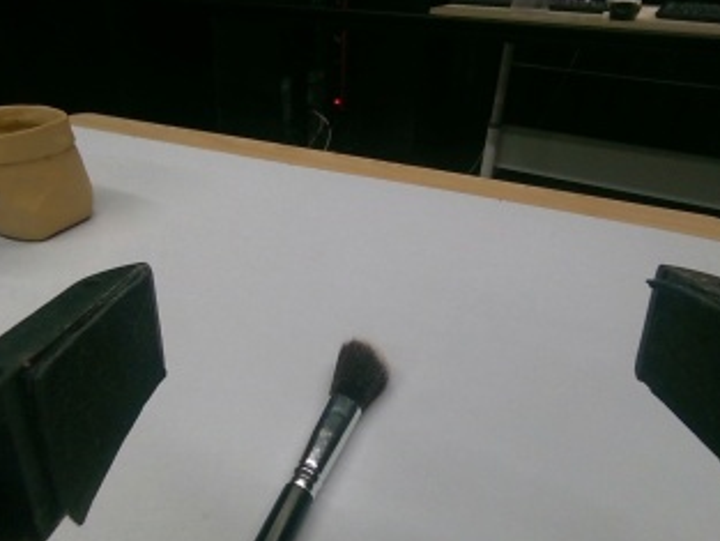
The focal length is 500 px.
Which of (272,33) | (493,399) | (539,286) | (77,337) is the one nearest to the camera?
(77,337)

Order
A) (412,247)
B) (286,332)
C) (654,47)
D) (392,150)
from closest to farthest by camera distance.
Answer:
(286,332) → (412,247) → (654,47) → (392,150)

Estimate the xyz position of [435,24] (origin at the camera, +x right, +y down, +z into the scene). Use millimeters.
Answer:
(161, -524, 1058)

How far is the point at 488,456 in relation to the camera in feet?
0.676

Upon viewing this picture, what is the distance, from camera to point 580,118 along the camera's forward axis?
154.2cm

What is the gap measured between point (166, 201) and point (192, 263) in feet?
0.348

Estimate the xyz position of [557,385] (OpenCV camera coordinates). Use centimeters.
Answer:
(9.5, 5.5, 24.1)

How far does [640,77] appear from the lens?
142.1 centimetres

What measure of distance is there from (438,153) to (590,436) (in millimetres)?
1701

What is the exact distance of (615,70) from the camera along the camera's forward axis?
4.737 feet

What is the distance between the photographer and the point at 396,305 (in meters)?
0.294

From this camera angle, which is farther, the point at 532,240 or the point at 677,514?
the point at 532,240

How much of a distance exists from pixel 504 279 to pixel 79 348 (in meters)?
0.283

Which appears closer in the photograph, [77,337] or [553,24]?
[77,337]

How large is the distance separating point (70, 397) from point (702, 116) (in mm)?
1732

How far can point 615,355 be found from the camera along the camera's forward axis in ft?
0.852

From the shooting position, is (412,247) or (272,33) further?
(272,33)

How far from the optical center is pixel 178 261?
33.2cm

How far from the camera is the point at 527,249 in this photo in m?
0.352

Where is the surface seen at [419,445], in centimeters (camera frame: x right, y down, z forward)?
(2.5, 7.4, 21.1)

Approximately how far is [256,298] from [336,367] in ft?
0.288

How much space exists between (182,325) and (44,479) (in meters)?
0.222

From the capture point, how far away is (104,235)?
1.178 ft
